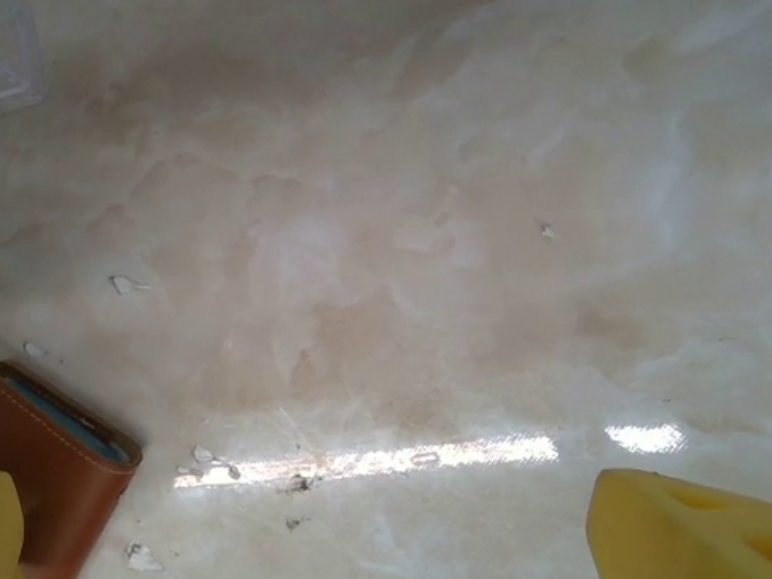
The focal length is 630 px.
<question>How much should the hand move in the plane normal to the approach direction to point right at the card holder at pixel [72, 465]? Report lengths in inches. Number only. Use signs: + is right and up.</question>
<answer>-3.4, -3.8</answer>
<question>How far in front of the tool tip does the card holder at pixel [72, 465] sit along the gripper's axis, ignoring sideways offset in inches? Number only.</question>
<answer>4.3</answer>
